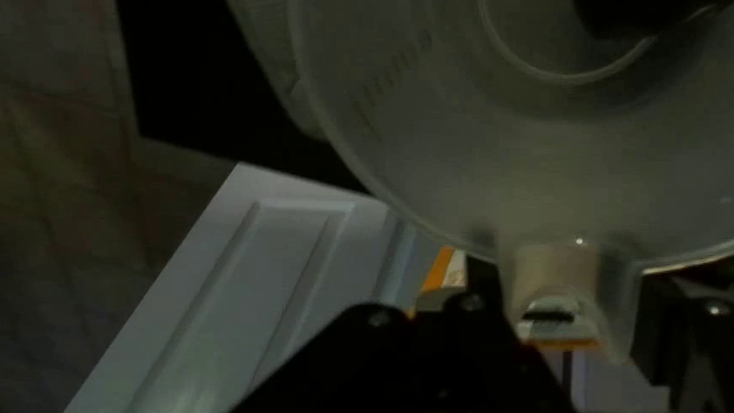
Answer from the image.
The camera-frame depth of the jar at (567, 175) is 183 mm.
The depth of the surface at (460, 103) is 204 mm.
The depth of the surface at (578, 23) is 217 mm.
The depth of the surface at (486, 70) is 223 mm.
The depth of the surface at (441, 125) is 191 mm.
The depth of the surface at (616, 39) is 208 mm.
